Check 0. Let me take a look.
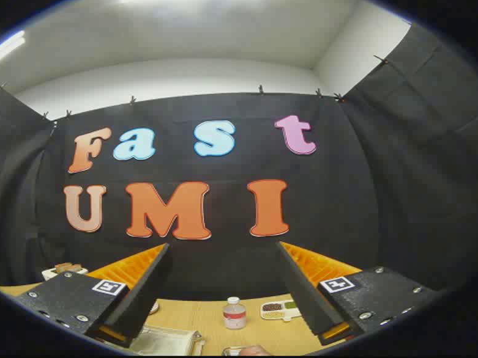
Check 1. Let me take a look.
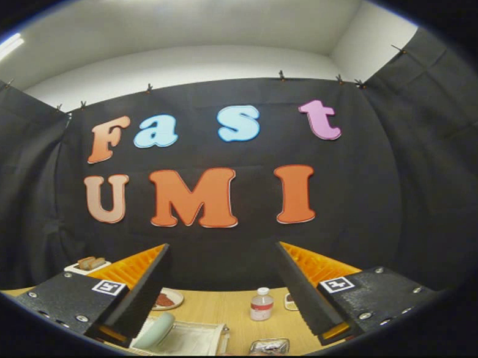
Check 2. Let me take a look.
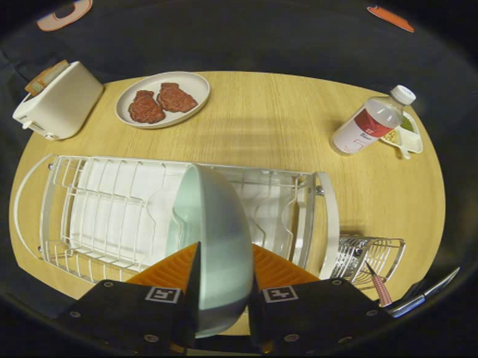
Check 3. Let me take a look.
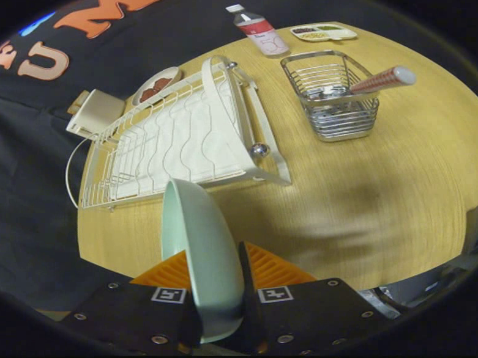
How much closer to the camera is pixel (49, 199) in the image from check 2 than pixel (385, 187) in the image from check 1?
20.5in
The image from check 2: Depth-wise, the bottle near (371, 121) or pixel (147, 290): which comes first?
Pixel (147, 290)
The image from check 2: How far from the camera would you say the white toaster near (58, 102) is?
Approx. 9.5in
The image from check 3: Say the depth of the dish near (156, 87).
Approx. 18.5in
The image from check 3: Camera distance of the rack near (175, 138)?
Approx. 14.9in
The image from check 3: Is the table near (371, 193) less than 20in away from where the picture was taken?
Yes
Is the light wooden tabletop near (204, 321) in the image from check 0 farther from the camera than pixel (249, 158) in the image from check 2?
Yes
